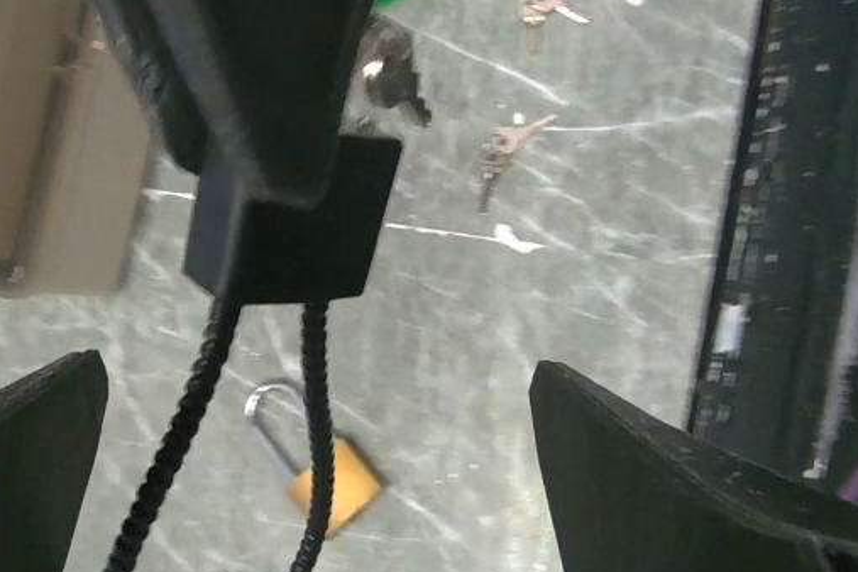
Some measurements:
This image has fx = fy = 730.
Turn the photo upside down with a half-turn. Is the small brass padlock @ <357, 483> then to the left or right of the thin metal key @ <511, 136>? Answer in JSON. Answer: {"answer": "right"}
If the frame were rotated by one half-turn, where would the small brass padlock @ <357, 483> sit relative to the thin metal key @ <511, 136>, left or right? Answer in JSON. Answer: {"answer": "right"}
